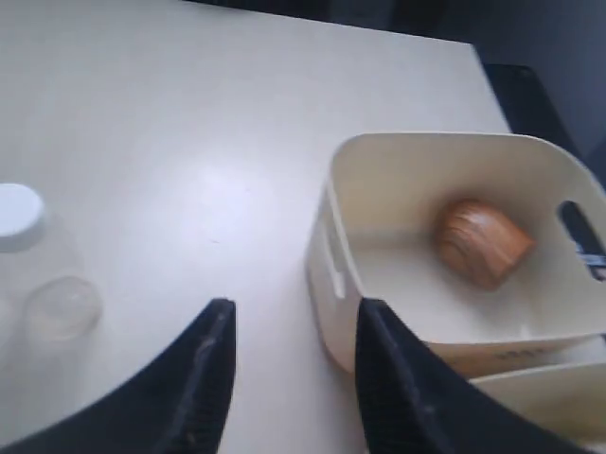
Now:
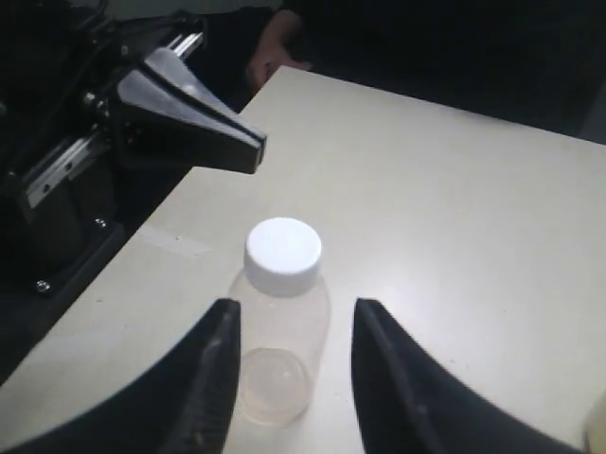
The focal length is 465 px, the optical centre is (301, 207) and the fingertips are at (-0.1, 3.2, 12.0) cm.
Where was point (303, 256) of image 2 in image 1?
[29, 213]
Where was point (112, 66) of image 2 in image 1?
out of view
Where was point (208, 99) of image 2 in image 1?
out of view
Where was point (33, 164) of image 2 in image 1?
out of view
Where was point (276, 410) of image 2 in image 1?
[76, 323]
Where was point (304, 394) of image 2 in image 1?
[95, 303]
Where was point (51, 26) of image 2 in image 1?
out of view
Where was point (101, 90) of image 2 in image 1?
out of view
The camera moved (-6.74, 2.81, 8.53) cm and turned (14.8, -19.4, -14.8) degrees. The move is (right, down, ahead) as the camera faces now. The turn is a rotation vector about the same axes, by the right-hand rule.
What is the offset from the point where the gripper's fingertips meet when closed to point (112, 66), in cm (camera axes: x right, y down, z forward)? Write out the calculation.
In image 1: out of view, so can't triangulate
Depth: about 23.3 cm
Right of the camera = (x - centre x) * depth / focal length = (112 - 301) * 23.3 / 465 = -9.5 cm
Down from the camera = (y - centre y) * depth / focal length = (66 - 207) * 23.3 / 465 = -7.1 cm
From the fingertips = (right, down, depth) - fingertips = (-9.5, -7.1, 23.3) - (-0.1, 3.2, 12.0) = (-9.4, -10.3, 11.3) cm
Would closing now pinch that exact spot? no
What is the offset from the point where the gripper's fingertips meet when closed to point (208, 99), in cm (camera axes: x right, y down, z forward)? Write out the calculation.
In image 1: out of view, so can't triangulate
Depth: about 23.7 cm
Right of the camera = (x - centre x) * depth / focal length = (208 - 301) * 23.7 / 465 = -4.7 cm
Down from the camera = (y - centre y) * depth / focal length = (99 - 207) * 23.7 / 465 = -5.5 cm
From the fingertips = (right, down, depth) - fingertips = (-4.7, -5.5, 23.7) - (-0.1, 3.2, 12.0) = (-4.6, -8.7, 11.7) cm
Would closing now pinch that exact spot? no
